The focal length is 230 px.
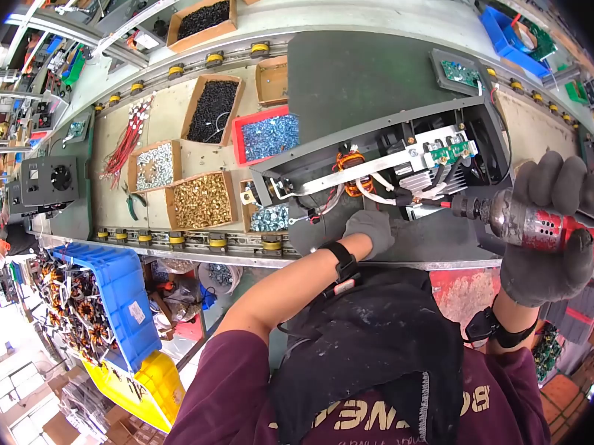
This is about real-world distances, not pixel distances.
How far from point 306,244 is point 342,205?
123 millimetres

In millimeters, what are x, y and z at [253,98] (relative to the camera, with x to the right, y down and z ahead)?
(-123, -358, 580)

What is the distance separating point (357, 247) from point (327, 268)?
59 mm

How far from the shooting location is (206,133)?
602 mm

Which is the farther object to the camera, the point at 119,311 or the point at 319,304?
the point at 119,311

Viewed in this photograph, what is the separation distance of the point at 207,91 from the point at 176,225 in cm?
43.4

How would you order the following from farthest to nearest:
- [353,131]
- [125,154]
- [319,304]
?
1. [125,154]
2. [319,304]
3. [353,131]

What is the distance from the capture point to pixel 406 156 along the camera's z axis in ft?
1.049

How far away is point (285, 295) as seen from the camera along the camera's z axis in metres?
0.286

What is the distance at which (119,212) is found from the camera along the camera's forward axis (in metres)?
0.736

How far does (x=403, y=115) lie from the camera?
0.272 m

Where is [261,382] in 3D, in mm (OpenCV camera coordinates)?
(-34, 160, 184)

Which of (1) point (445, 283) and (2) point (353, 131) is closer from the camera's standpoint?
(2) point (353, 131)

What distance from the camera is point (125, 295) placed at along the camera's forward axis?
546mm

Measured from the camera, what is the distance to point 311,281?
307 mm

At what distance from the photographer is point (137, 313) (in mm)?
600

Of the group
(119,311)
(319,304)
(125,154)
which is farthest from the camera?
(125,154)

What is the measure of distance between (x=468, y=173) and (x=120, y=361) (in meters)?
1.190

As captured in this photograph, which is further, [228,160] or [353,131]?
[228,160]

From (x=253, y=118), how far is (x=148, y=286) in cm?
110.7

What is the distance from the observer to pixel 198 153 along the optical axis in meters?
0.633

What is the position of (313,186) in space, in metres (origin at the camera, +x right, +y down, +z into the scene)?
(0.025, -0.055, 0.347)

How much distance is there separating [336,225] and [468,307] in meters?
0.505
